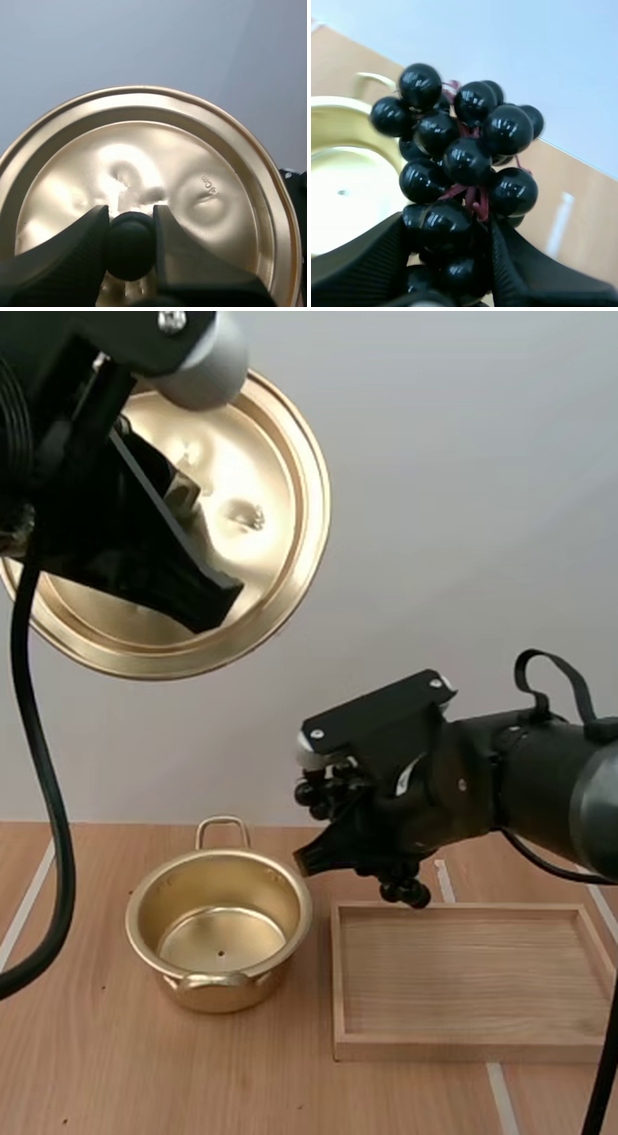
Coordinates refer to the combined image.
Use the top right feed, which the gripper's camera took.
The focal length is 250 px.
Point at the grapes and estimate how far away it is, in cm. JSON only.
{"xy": [462, 153], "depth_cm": 9.9}
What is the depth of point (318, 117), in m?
0.23
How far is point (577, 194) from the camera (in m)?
0.33
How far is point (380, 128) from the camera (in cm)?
11.4
